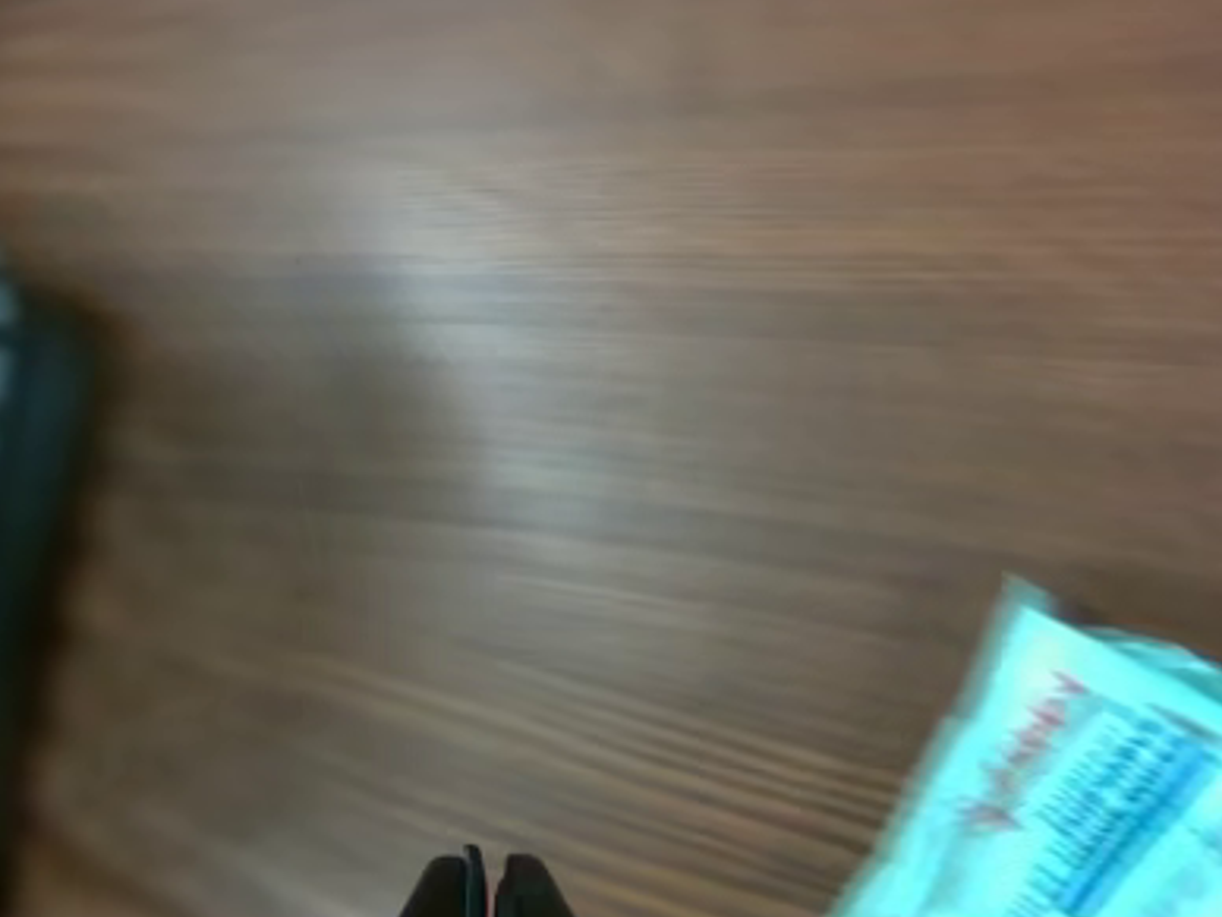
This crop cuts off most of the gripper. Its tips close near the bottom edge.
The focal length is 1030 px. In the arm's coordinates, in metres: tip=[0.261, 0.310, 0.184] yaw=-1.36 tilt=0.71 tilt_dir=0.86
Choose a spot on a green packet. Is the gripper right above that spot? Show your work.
Green packet: at (1138, 801)
Going straight down, the gripper lands at: (839, 741)
Gap right in the image ≈ 0.065 m
Gap up in the image ≈ -0.008 m
Image right, in the arm's axes = (cos(yaw), sin(yaw)) = (cos(-1.36), sin(-1.36)) = (0.209, -0.978)
Image up, in the arm's axes = (-sin(yaw), cos(yaw)) = (0.978, 0.209)
Move = gap right · image right + gap up · image up = 0.065 · (0.209, -0.978) + (-0.008) · (0.978, 0.209) = (0.006, -0.065) m
Target = tip + move = (0.261, 0.310) + (0.006, -0.065) = (0.267, 0.245) m
Distance to move = √(0.006² + (-0.065)²) = 0.065 m
Lined up (within 0.02 m)? 0.065 ≥ 0.02, so no
